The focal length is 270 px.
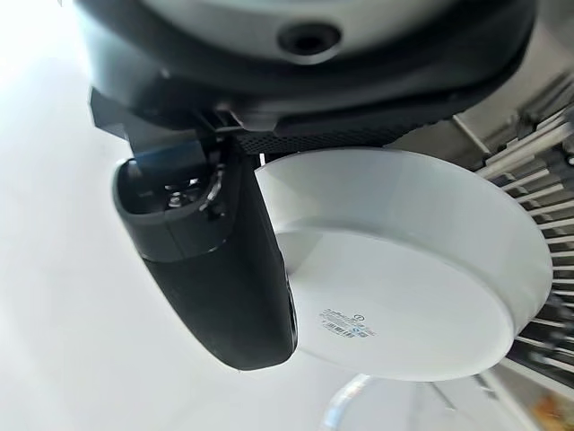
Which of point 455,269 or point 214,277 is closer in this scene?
point 214,277

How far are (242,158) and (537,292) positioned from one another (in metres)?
0.155

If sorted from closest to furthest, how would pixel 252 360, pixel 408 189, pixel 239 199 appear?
1. pixel 239 199
2. pixel 252 360
3. pixel 408 189

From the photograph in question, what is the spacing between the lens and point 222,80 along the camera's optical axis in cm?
4.4

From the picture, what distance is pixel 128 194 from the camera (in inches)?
2.24

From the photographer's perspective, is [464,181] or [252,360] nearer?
[252,360]

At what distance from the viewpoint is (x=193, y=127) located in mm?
53

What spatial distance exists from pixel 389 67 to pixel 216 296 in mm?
59

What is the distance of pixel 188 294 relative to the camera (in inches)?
2.54

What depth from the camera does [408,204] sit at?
116mm

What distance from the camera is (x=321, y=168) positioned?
124 mm

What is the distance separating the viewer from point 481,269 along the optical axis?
0.376 ft

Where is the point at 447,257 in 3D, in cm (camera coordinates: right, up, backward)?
(6.6, -1.3, -11.3)

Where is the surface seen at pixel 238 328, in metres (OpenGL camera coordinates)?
(-0.014, -0.028, -0.074)

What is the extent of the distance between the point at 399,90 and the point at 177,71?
3.7 centimetres

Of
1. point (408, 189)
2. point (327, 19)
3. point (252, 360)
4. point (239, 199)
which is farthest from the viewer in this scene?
point (408, 189)

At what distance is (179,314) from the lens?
0.235 ft

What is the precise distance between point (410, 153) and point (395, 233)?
37 millimetres

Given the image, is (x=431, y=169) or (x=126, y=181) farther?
(x=431, y=169)

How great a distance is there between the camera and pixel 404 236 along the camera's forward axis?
114 millimetres

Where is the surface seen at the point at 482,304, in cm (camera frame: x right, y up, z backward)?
(8.7, -3.5, -12.1)

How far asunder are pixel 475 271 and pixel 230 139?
4.46 inches

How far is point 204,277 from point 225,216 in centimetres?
1.6
